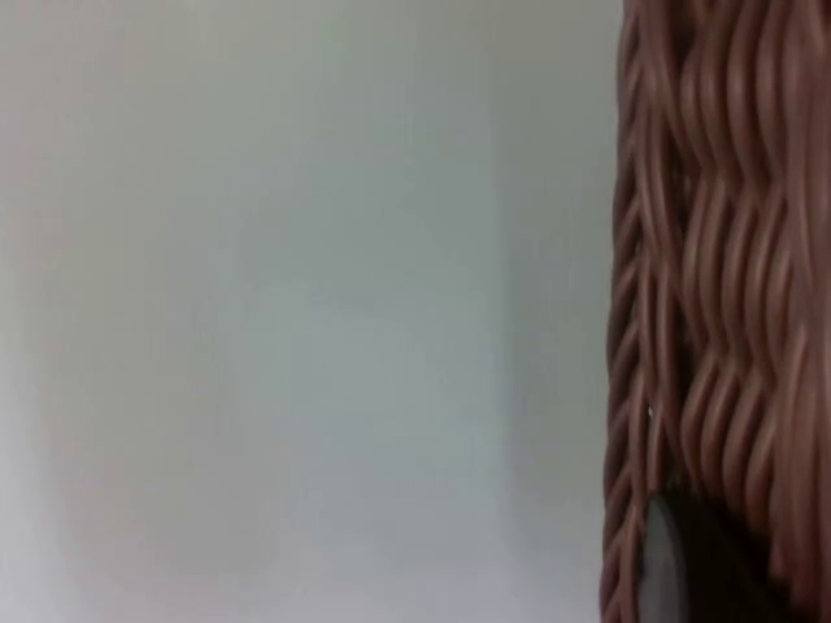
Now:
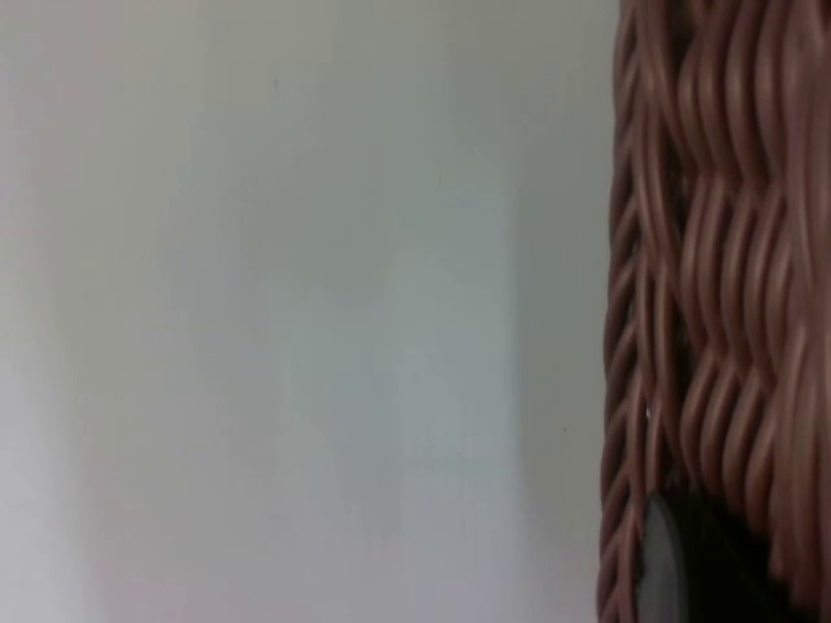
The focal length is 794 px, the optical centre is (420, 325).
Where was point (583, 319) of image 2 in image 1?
[557, 577]
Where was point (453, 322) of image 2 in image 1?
[442, 593]
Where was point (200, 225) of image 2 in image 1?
[226, 540]
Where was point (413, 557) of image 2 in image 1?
out of view
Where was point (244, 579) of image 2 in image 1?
out of view
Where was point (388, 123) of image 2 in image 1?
[386, 436]
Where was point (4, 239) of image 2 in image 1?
[64, 578]
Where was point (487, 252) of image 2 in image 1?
[471, 529]
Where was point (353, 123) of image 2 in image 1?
[357, 440]
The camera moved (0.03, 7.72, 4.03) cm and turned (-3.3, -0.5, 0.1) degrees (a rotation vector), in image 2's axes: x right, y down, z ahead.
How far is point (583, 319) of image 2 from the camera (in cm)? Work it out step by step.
In image 1: (557, 577)
Lens distortion: small
With the camera's turn undone = (557, 577) rotated by (3.3, 0.5, -0.1) degrees = (562, 528)
Parallax in y = 528 - 319 = 209 px
Pixels from centre = 528 - 325 = 203 px
Depth = (focal length * move down - pixels from centre * move ahead) / parallax = (794 * 7.72 - 203 * 4.03) / 209 = (6129.68 - 818.09) / 209 = 5311.59 / 209 = 25.4 cm
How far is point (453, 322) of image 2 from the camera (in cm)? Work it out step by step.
In image 1: (442, 593)
Lens distortion: small
With the camera's turn undone = (442, 593) rotated by (3.3, 0.5, -0.1) degrees = (449, 543)
Parallax in y = 543 - 322 = 221 px
Pixels from centre = 543 - 325 = 218 px
Depth = (focal length * move down - pixels from centre * move ahead) / parallax = (794 * 7.72 - 218 * 4.03) / 221 = (6129.68 - 878.54) / 221 = 5251.14 / 221 = 23.8 cm
